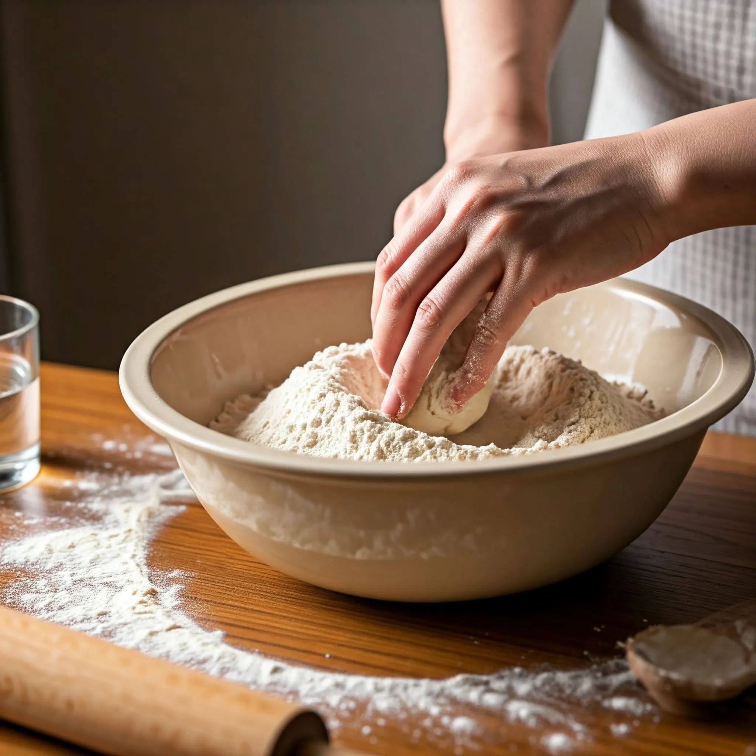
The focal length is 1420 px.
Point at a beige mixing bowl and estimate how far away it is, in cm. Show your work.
Location: (433, 499)
Edges: (129, 404), (696, 444)
Apparent span = sqrt((696 - 129)^2 + (444 - 404)^2) = 568 px
True span ≈ 29.5 cm
Distance from the camera = focal length * true span / apparent span = 1420 * 29.5 / 568 = 73.8 cm
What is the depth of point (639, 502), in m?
0.738
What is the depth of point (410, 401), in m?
0.806
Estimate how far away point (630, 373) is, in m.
0.922
